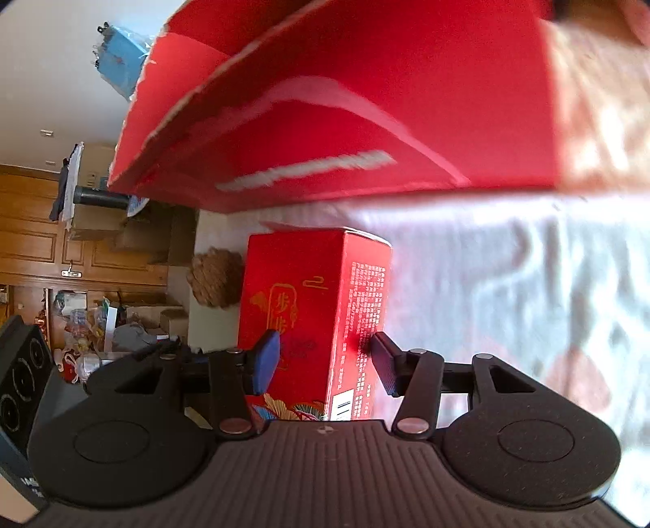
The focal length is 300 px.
**is the camera less than 7cm away from the point at (x=427, y=444)
(Y/N)**
Y

**Say how far the point at (x=427, y=197) is from the point at (x=69, y=323). Answer in cm. Tell me briefly.**
Around 279.4cm, point to point.

**For this image, determine the depth of the point at (x=427, y=197). Answer in cm. Answer in a sentence.**
I'd say 16.9cm.

**Give an estimate of the distance between the point at (x=498, y=179) and the point at (x=311, y=232). Answer in cm. Tell me briefly.**
Approximately 10.0cm.

**Compare the point at (x=470, y=243) with the point at (x=69, y=323): which one is closer to the camera? Tell me briefly.**
the point at (x=470, y=243)

**What is the Euclidean distance between the point at (x=575, y=379) and the point at (x=470, y=243)? Answer in cm. Answer in a sentence.**
I get 9.5cm.

**The point at (x=311, y=232) is less than 6cm from camera, true? (Y/N)**
N

**Depth to the point at (x=575, y=379), please. Answer in cm. Answer in a sentence.**
I'd estimate 10.4cm.

